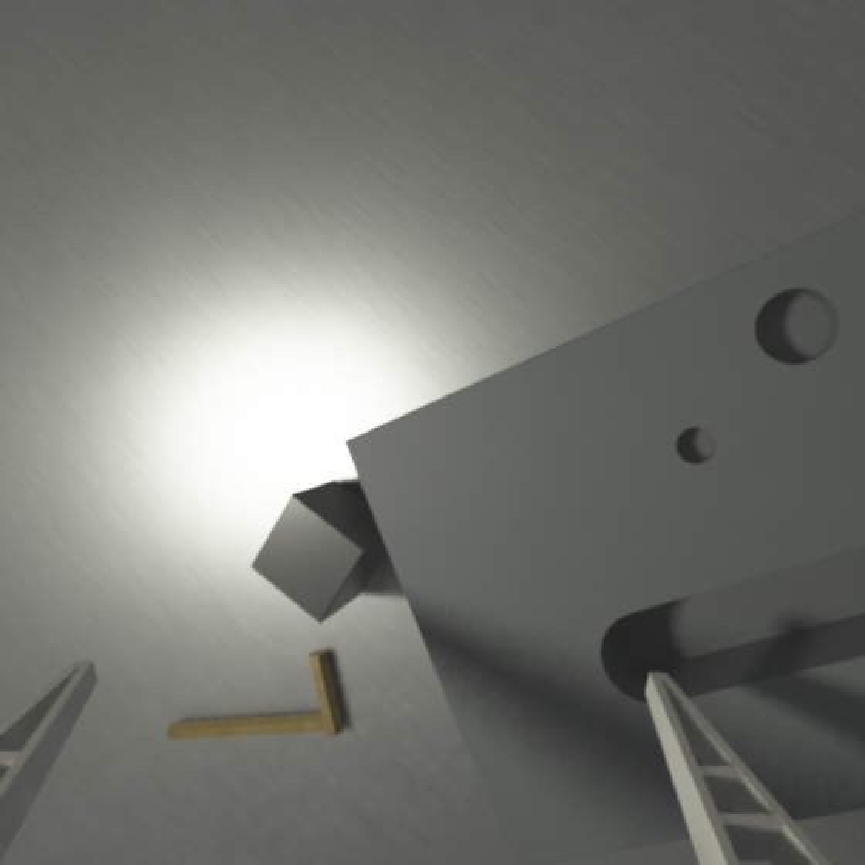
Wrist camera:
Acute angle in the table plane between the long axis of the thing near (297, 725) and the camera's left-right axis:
13°
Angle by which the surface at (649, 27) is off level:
0°
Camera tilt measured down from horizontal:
70°
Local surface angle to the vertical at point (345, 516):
0°
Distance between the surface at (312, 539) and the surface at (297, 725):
6 centimetres
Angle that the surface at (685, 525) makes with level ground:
0°
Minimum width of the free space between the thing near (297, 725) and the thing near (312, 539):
2 centimetres
